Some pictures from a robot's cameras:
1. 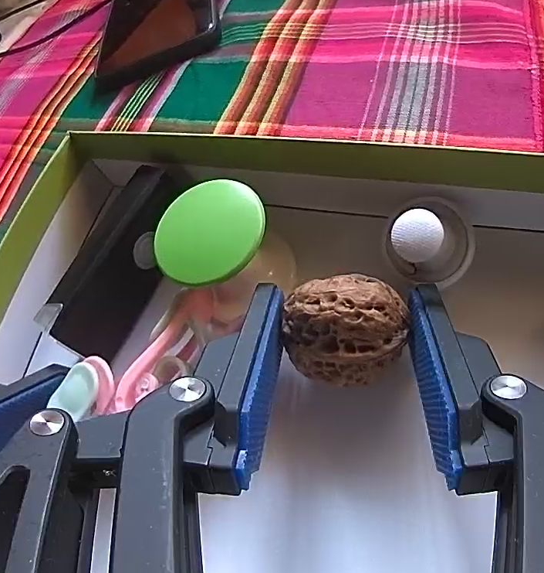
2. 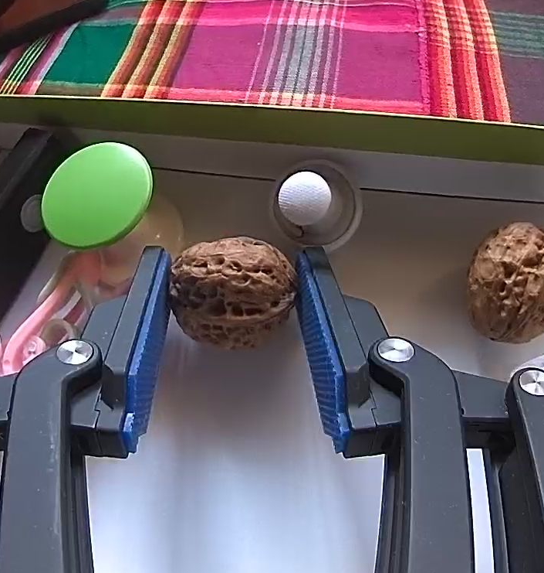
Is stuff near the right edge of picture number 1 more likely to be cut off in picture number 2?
No
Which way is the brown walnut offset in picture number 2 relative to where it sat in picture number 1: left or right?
Left
